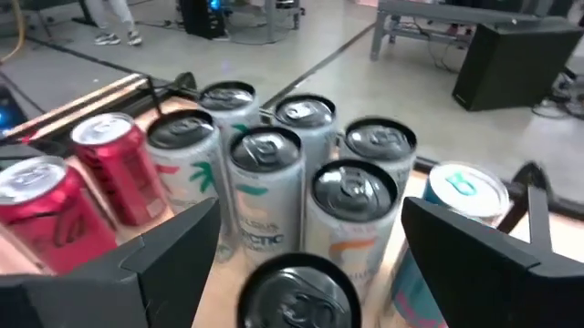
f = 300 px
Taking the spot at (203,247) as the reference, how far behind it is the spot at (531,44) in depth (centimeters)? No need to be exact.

By about 181 cm.

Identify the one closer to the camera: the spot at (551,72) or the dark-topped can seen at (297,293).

The dark-topped can seen at (297,293) is nearer the lens.

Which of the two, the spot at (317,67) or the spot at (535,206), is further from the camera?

The more distant is the spot at (317,67).

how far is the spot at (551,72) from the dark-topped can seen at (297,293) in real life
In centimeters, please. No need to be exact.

My estimate is 273 cm.

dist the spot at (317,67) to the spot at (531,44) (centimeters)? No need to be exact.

That's roughly 159 cm.

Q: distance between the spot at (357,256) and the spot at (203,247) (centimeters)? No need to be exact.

approx 12 cm

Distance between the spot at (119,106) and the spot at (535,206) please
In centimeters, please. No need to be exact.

Best guess: 70 cm.

